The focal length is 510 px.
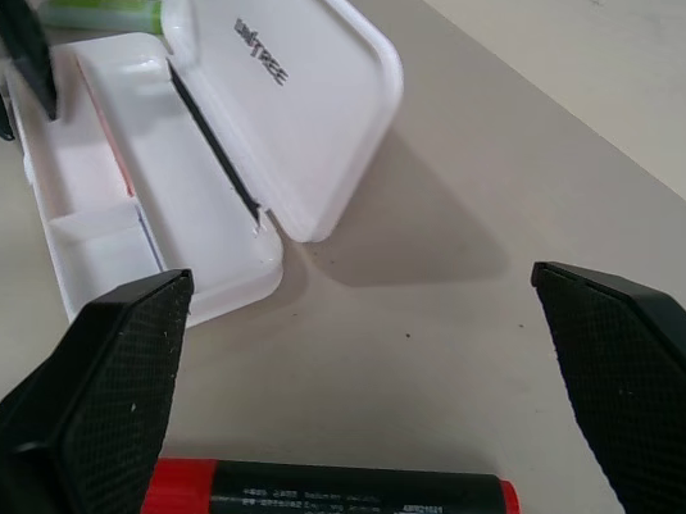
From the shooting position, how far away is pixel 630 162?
0.295 metres

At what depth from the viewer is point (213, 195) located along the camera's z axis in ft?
0.771

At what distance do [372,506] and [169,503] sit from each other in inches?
2.41

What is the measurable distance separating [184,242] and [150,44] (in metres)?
0.135

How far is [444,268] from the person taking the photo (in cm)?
22.5

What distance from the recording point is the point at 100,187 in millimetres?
231

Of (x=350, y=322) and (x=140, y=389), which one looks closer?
(x=140, y=389)

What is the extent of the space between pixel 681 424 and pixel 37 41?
27.9 cm

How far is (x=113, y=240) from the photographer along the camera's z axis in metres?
0.214

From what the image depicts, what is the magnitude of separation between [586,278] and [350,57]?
0.117m

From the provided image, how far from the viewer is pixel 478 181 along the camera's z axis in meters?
0.268

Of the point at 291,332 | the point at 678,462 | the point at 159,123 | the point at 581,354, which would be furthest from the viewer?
the point at 159,123

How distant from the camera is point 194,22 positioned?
0.841 ft

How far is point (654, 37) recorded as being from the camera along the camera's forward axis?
367 mm

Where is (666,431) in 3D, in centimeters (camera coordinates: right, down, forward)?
(4.1, 2.2, 6.7)

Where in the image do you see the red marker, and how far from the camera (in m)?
(326, 495), 0.157 m

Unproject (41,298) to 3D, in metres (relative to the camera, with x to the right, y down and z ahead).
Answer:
(-0.120, 0.016, 0.196)

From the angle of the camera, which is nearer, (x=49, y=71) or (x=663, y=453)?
(x=663, y=453)
